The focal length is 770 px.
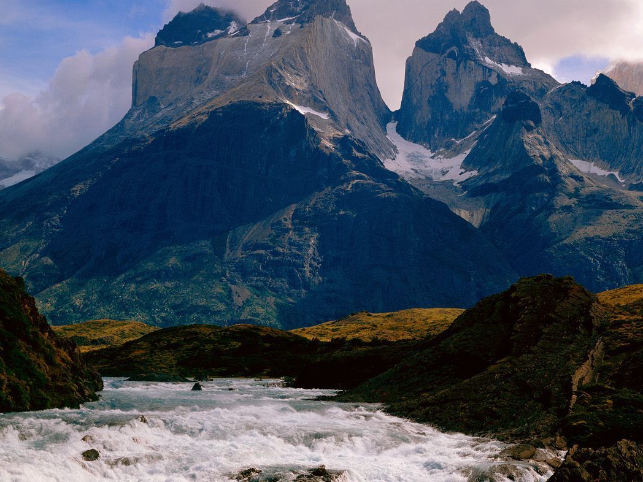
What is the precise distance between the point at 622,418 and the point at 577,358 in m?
17.8

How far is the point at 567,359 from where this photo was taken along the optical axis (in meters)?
75.5

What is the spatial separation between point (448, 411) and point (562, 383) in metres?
10.7

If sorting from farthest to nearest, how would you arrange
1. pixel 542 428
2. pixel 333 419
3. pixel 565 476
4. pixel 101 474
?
pixel 333 419
pixel 542 428
pixel 101 474
pixel 565 476

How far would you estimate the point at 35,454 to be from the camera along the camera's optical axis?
170 ft

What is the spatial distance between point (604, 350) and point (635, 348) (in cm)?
321

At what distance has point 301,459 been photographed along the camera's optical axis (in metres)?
58.7

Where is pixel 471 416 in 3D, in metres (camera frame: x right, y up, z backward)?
(13.55, -15.84, -70.13)

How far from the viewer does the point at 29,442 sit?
54728mm

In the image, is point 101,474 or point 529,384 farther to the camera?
point 529,384

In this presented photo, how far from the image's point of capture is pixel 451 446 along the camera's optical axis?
61.9 meters

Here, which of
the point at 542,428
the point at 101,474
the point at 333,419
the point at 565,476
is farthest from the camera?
the point at 333,419

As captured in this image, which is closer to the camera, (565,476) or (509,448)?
(565,476)

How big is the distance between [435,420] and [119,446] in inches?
1162

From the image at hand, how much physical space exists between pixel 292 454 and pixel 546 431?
2026 cm

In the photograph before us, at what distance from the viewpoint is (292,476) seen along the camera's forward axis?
51.6 meters

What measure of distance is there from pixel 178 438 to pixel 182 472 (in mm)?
9423

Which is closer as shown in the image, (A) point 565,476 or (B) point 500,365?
(A) point 565,476

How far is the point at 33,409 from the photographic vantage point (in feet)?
228

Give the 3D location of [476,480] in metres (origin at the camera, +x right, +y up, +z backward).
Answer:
(10.39, -16.09, -52.10)

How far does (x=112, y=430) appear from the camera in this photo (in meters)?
59.5

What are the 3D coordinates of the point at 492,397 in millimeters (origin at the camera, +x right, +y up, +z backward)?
(15839, -14489, -71971)

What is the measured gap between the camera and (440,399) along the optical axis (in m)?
75.8
